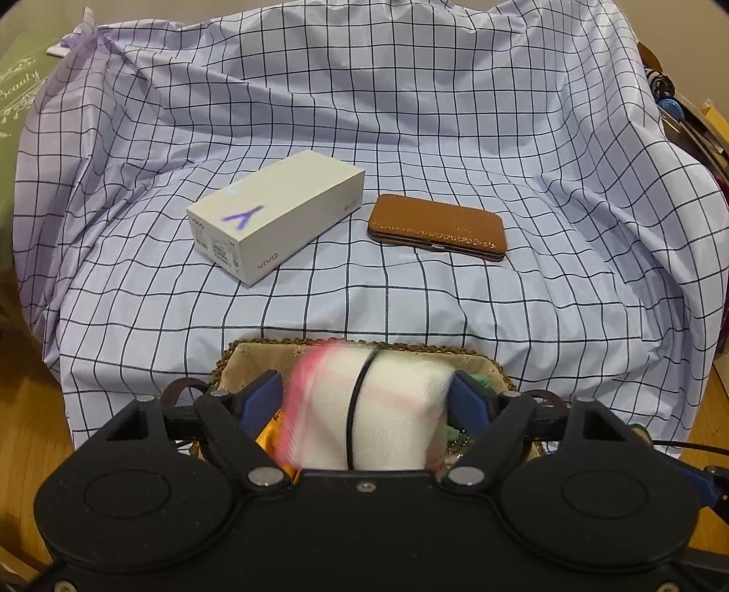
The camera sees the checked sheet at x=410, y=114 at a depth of 50.1cm.
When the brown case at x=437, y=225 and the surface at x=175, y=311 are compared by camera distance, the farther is the brown case at x=437, y=225.
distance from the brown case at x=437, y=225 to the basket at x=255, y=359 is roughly 23.2cm
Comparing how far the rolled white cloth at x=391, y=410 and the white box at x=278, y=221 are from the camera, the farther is the white box.
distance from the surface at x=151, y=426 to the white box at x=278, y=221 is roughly 24.8cm
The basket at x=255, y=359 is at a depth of 26.5cm.
